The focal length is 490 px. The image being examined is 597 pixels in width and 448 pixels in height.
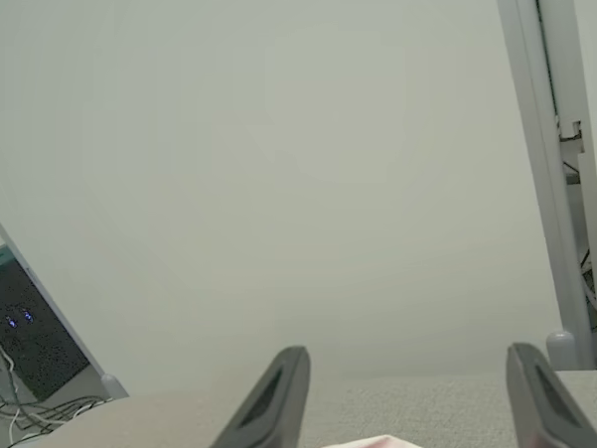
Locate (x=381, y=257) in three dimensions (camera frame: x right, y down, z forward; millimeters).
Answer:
(116, 47, 675)

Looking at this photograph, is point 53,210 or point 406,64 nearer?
point 406,64

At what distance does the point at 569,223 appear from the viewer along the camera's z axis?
1.765ft

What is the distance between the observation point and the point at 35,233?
39.38 inches

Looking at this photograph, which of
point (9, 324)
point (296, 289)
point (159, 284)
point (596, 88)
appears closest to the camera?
point (596, 88)

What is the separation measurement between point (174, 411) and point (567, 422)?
0.554 m

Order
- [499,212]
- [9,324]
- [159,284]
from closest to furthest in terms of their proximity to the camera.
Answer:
[499,212], [159,284], [9,324]

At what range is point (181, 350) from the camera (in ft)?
3.148

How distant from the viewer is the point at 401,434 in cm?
35.3

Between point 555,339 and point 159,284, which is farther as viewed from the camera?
point 159,284

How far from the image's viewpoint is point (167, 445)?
19.10 inches

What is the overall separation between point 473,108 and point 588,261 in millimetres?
240

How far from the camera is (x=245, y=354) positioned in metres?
0.885

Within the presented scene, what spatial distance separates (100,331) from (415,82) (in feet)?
2.639

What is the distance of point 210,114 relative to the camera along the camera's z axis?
714 mm

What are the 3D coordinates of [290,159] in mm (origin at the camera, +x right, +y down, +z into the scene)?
(-8, -86, 684)

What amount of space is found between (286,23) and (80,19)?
0.304 m

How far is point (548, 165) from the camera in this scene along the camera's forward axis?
527 mm

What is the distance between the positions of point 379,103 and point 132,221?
0.476m

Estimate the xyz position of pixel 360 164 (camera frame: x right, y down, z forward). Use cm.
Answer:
(8.0, -7.7, 64.0)

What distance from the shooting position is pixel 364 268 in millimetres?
697

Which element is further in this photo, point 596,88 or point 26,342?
point 26,342

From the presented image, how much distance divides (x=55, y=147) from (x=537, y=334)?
794 mm
